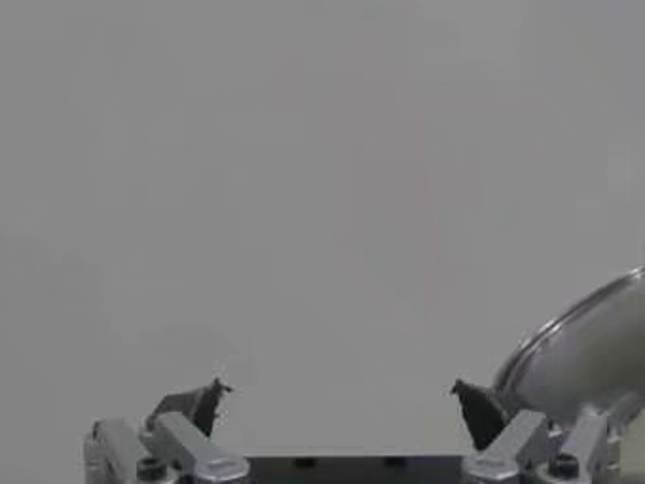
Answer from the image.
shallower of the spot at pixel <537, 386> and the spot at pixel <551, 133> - the spot at pixel <537, 386>
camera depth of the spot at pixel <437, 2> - 0.582 m
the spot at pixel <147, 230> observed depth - 0.587 m
